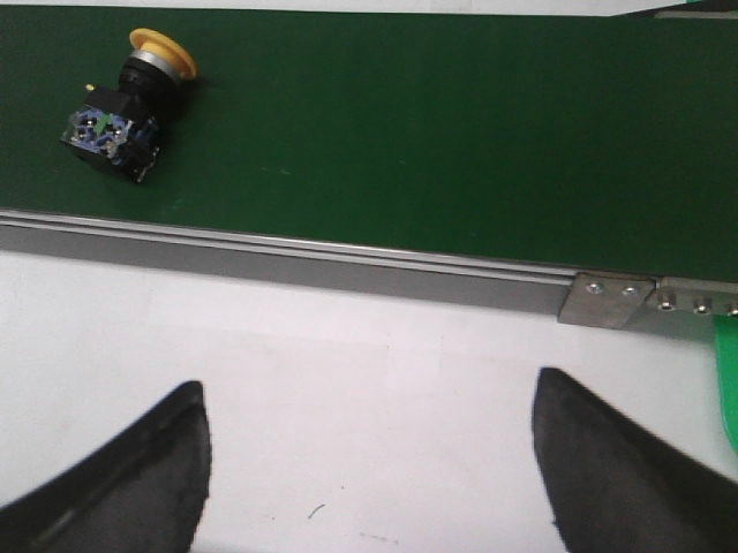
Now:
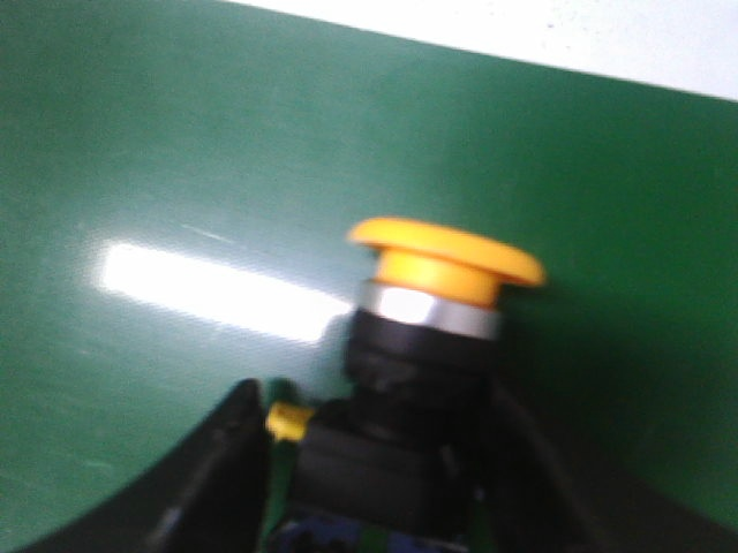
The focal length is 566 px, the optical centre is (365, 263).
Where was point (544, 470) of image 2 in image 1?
on the gripper
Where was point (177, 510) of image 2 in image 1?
on the gripper
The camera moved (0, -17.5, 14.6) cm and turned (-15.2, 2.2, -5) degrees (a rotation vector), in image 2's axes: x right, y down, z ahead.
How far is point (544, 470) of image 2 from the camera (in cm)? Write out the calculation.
Same point in image 1: it moves with the camera, so can't triangulate
Depth by eye: about 7.8 cm
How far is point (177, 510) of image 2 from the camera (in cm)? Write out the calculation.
Same point in image 1: it moves with the camera, so can't triangulate
Depth by eye: about 6.9 cm
